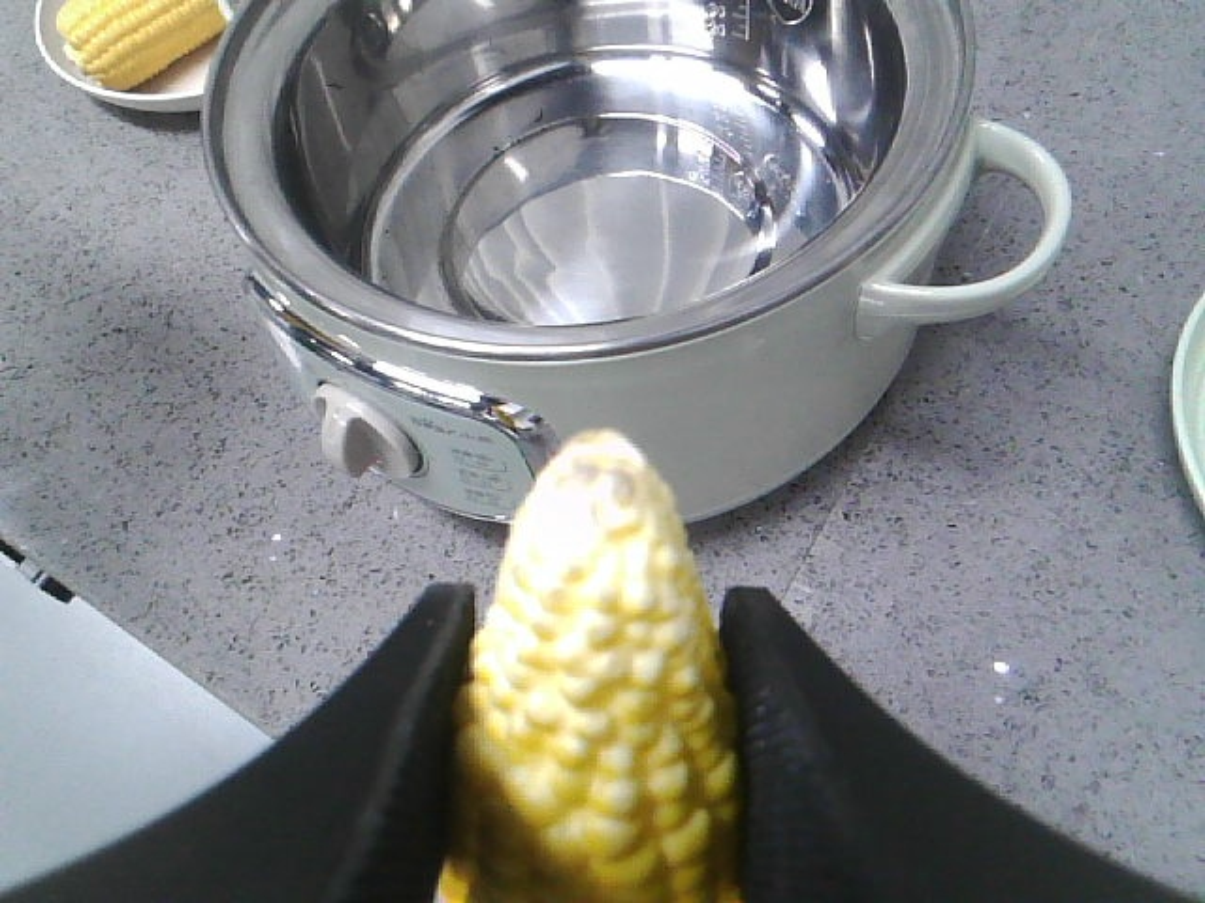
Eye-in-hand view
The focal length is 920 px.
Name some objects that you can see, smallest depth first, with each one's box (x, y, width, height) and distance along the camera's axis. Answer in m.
- white plate: [1171, 297, 34, 215]; 0.334 m
- white electric cooking pot: [205, 0, 864, 519]; 0.390 m
- white plate: [36, 0, 181, 113]; 0.499 m

